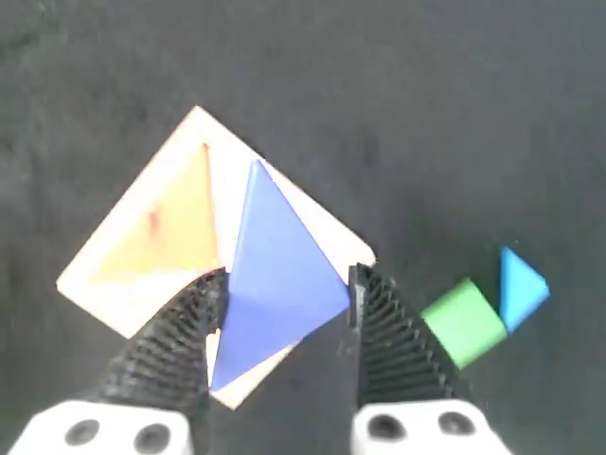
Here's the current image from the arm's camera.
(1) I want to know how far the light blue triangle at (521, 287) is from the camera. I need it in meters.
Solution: It's roughly 0.248 meters from the lens.
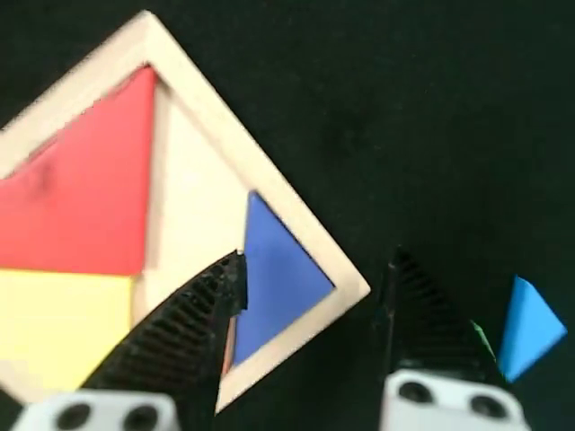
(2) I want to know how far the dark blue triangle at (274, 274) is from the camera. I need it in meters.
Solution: It's roughly 0.156 meters from the lens.
